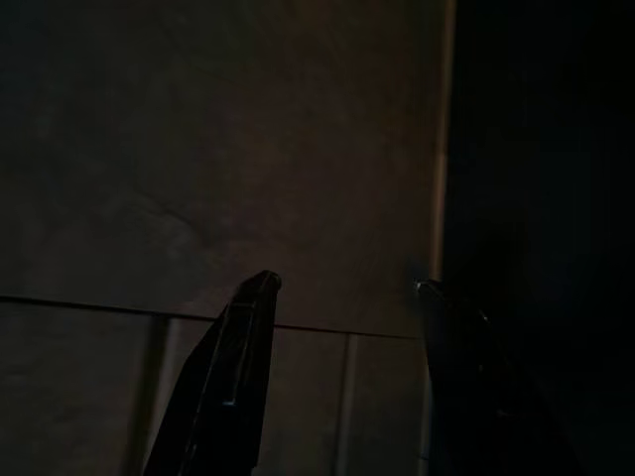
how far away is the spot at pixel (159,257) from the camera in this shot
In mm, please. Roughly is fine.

278 mm

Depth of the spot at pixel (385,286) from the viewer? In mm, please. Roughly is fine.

563 mm

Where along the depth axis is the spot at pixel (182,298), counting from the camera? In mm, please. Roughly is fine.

292 mm

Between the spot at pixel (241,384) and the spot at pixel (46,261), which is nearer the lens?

the spot at pixel (241,384)

